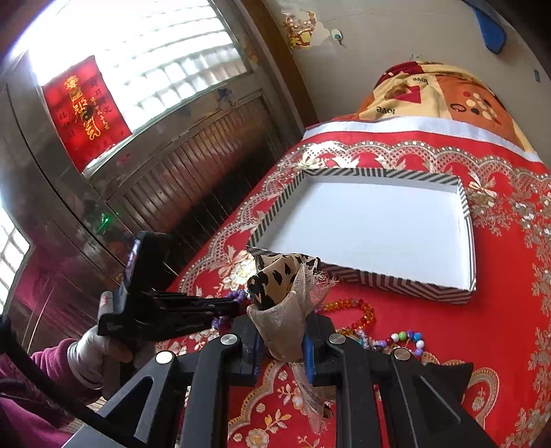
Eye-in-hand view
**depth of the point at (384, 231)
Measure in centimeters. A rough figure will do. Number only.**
30

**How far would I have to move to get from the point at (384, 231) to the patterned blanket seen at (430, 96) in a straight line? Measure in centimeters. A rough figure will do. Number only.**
46

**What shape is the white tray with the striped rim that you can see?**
The white tray is rectangular.

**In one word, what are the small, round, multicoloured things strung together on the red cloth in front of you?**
Beads

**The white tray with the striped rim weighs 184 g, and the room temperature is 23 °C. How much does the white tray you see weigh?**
It weighs 184 g.

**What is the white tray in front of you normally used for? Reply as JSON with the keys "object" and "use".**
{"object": "white tray", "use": "holding or carrying things"}

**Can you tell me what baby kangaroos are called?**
Baby kangaroos are called joeys.

